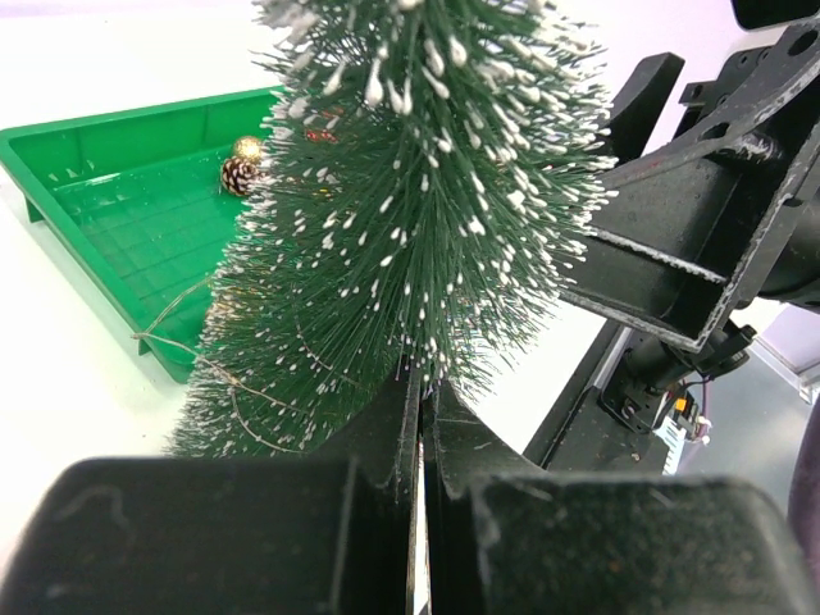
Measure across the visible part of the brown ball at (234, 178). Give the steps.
True size ≈ 3.4 cm
Edges: (229, 190), (244, 160)
Size in pixels = √((244 − 229)² + (190 − 160)²) = 34 px
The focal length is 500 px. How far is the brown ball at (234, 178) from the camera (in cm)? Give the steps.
Distance from the camera = focal length × true size / size in pixels = 500 × 3.4 / 34 = 50.0 cm
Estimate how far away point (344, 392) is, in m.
0.147
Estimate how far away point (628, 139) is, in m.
0.217
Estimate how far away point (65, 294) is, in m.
0.389
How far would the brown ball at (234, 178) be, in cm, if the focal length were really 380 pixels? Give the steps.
Distance from the camera = focal length × true size / size in pixels = 380 × 3.4 / 34 = 38.0 cm
